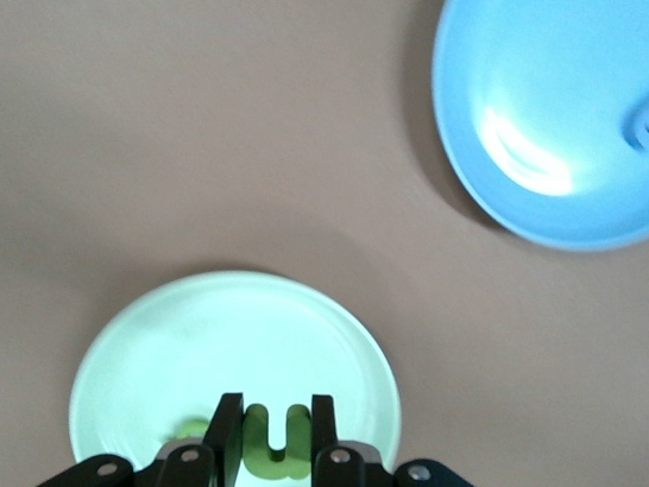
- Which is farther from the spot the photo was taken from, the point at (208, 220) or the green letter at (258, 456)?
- It would be the point at (208, 220).
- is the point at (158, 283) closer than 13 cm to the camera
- No.
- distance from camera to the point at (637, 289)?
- Depth: 30.0 cm.
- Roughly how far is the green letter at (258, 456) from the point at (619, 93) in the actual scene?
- roughly 26.4 cm
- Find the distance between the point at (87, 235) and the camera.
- Estimated at 25.7 cm.
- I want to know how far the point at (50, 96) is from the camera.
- The depth is 24.3 cm.
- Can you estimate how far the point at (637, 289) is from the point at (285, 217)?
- Somewhere around 22.9 cm.
